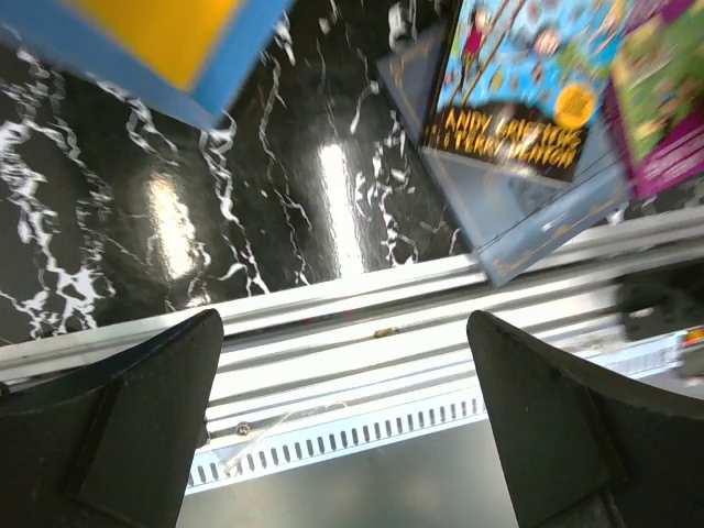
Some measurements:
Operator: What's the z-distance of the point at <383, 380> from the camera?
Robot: 39.4 cm
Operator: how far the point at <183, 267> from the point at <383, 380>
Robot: 20.0 cm
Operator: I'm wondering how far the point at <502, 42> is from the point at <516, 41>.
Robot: 1.1 cm
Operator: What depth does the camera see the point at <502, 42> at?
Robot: 31.0 cm
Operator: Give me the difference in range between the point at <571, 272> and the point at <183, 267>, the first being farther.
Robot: 7.0 cm
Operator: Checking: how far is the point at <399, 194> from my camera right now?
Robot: 35.9 cm
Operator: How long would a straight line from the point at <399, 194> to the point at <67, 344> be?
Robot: 29.3 cm
